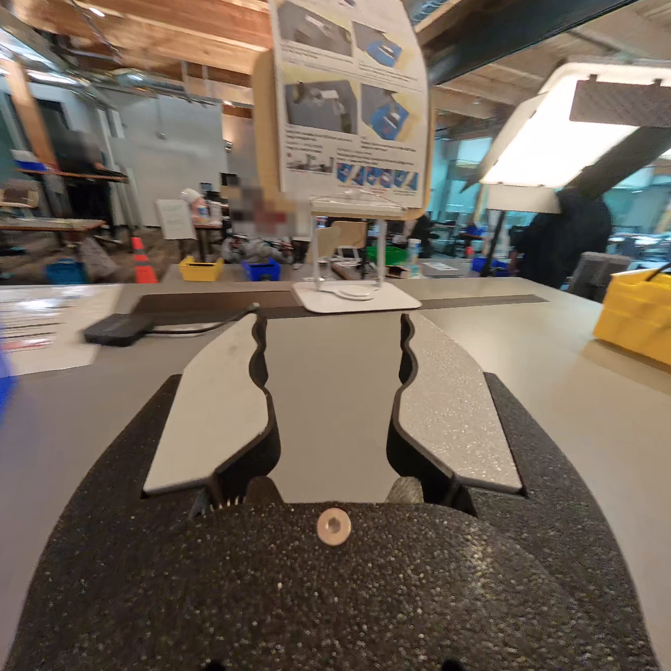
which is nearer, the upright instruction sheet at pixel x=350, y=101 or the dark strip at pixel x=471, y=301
upright instruction sheet
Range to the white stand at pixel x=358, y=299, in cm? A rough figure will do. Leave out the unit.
53
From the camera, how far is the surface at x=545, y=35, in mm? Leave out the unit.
2274
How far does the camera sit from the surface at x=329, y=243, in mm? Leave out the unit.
1991
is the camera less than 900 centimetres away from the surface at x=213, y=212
yes
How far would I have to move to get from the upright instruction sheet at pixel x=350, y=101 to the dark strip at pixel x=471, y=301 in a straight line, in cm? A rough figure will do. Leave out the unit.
43
